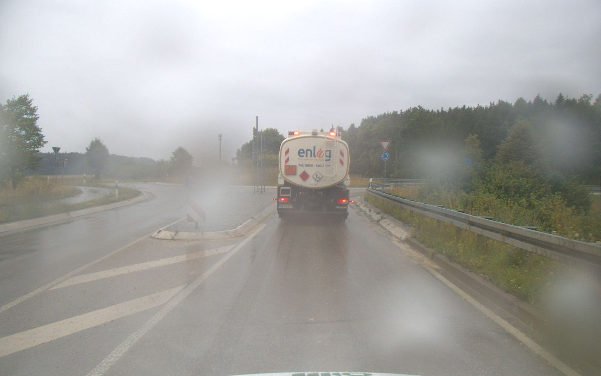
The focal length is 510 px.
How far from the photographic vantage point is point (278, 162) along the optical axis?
16866 mm

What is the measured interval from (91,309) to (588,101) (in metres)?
77.3

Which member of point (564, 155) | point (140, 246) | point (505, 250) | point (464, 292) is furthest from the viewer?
point (564, 155)

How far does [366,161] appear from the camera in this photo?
1687 centimetres

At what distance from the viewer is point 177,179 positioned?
1362 centimetres

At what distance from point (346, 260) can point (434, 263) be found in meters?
7.00

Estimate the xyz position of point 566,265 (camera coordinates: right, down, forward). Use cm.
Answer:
(323, 95, 626)

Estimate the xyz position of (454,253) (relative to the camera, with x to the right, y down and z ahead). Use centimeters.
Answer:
(272, 120, 925)

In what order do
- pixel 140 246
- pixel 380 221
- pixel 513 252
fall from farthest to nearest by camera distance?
pixel 380 221, pixel 140 246, pixel 513 252

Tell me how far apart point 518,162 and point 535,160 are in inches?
173

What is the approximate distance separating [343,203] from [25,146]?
24.3 m

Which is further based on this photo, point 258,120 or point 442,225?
point 258,120

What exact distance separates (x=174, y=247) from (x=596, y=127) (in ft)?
234

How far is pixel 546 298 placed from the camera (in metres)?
5.87

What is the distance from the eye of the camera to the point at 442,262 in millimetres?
9595

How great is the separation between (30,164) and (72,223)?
14.9 metres

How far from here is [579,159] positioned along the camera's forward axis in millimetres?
68774

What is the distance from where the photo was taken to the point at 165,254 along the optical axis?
13.4 metres

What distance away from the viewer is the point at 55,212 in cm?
2010

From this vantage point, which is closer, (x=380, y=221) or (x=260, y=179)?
(x=260, y=179)

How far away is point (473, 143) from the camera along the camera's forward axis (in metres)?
72.8

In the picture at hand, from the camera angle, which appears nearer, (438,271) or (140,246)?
(438,271)

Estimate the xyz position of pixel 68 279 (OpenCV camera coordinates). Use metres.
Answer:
(-3.65, 1.39, 7.78)
